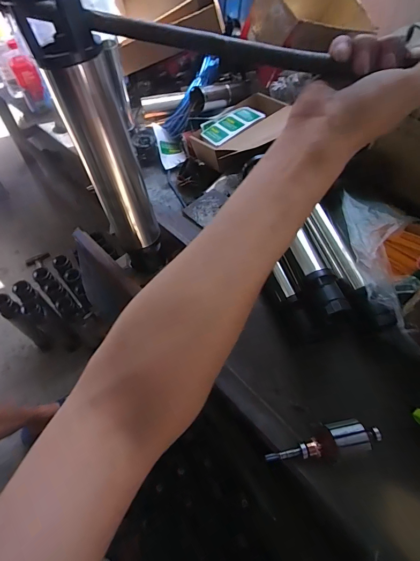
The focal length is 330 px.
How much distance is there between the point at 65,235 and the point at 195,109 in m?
1.026

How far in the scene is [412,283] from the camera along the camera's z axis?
59.1 centimetres

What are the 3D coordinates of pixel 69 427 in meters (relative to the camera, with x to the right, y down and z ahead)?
(-0.091, 0.095, 0.212)

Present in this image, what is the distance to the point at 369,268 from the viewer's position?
0.565m

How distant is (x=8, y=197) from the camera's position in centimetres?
177.8

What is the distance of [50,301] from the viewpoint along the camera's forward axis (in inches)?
43.37

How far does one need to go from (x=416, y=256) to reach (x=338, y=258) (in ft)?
0.453

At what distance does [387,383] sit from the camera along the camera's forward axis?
1.850ft

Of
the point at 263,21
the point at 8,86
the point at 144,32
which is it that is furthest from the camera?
the point at 8,86

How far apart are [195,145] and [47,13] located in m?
0.731

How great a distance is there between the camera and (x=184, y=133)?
1.048 metres

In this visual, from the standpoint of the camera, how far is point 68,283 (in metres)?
1.133

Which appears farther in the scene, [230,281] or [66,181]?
[66,181]

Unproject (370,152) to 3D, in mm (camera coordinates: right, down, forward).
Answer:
(322, -257, 653)

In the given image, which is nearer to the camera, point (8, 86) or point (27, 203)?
point (8, 86)

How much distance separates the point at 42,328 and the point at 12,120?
5.072ft

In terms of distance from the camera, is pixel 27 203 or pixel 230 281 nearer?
pixel 230 281

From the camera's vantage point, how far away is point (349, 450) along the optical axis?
48.6cm

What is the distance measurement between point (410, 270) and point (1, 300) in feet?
3.886

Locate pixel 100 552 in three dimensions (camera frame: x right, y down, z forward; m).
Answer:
(-0.061, 0.153, 0.184)

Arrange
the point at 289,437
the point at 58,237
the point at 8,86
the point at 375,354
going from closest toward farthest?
the point at 289,437
the point at 375,354
the point at 8,86
the point at 58,237

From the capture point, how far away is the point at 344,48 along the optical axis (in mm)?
266

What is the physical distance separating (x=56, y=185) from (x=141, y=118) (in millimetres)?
934
